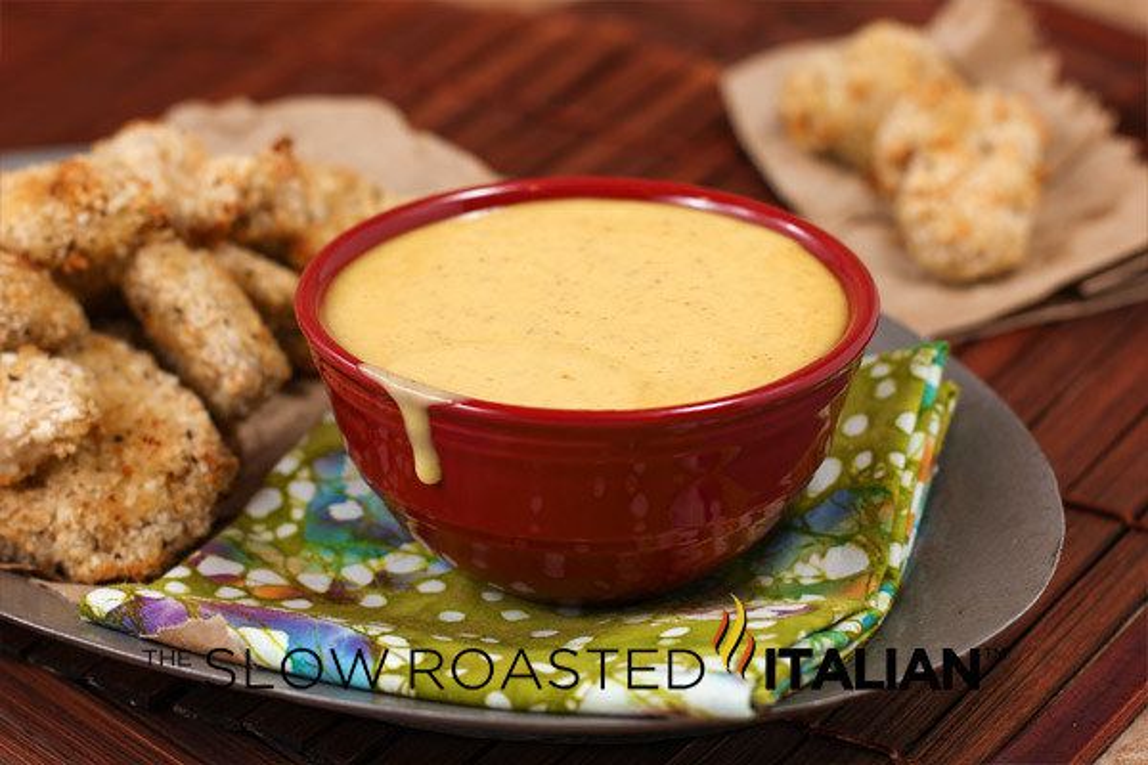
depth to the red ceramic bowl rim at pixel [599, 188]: 57.3 cm
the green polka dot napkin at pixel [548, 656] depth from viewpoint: 48.1 cm
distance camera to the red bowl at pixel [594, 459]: 48.3 cm
